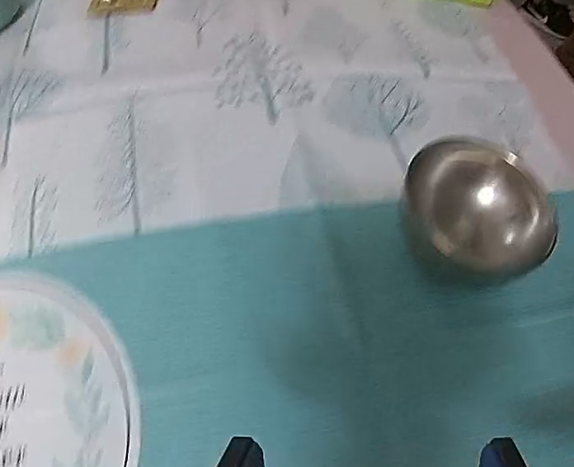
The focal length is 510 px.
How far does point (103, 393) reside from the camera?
0.283 meters

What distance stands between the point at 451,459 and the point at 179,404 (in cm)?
17.1

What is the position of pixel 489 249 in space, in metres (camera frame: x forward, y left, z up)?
(0.330, -0.138, -0.009)

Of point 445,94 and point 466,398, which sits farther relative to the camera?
point 445,94

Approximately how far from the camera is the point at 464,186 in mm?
342

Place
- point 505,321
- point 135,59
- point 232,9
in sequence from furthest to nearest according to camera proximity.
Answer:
point 232,9 → point 135,59 → point 505,321

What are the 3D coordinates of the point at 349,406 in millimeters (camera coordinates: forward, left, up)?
(293, -37, -104)

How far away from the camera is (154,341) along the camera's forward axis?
0.304 meters

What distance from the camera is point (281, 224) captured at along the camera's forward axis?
14.10 inches

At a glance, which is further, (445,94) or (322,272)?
(445,94)

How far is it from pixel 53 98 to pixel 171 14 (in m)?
0.154

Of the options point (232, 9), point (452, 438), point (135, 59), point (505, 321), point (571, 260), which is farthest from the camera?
point (232, 9)

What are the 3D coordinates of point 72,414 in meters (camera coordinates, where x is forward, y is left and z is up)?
(0.274, 0.133, -0.102)

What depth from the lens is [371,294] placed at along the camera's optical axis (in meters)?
0.336

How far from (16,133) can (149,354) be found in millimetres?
236

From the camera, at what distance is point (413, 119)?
433 millimetres

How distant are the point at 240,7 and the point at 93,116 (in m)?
0.203

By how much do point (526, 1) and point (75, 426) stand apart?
2487mm

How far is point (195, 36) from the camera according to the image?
46.7 cm

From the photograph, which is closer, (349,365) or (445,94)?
(349,365)

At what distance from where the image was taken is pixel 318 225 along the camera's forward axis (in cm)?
36.1

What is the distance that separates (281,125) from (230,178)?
6.9cm

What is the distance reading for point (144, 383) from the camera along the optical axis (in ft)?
0.950
